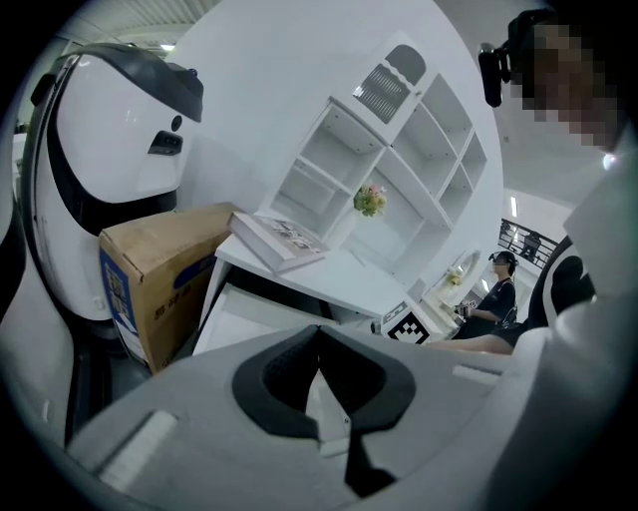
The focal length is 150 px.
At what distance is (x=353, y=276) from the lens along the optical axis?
0.525 metres

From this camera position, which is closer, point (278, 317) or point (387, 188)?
point (278, 317)

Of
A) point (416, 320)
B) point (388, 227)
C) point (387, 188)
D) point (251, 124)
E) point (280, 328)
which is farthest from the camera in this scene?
point (388, 227)

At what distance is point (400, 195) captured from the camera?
0.892 m

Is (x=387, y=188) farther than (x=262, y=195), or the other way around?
(x=387, y=188)

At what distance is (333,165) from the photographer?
0.736 m

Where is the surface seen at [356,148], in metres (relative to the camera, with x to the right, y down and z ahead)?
(0.192, -0.542, 0.667)

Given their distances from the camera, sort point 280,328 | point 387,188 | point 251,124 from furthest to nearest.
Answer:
point 387,188, point 251,124, point 280,328

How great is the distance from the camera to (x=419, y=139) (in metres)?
0.682

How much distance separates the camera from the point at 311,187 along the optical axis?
78.4cm

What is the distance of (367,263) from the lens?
3.009 ft

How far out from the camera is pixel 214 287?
27.3cm

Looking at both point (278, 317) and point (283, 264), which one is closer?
point (283, 264)

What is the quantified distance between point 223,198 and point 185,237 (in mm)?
533

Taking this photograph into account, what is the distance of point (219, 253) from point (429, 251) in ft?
3.747

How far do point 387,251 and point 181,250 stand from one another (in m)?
1.137

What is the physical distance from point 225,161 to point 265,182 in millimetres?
248

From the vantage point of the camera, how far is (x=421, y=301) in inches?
52.73

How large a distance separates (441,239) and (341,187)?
0.795 meters

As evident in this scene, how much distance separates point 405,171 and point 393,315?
69.1 centimetres

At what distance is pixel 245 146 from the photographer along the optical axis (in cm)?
63.2

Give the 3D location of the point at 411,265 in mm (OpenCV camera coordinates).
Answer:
(665, 89, 981)

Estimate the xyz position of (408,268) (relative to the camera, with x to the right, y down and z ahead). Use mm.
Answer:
(648, 111, 994)
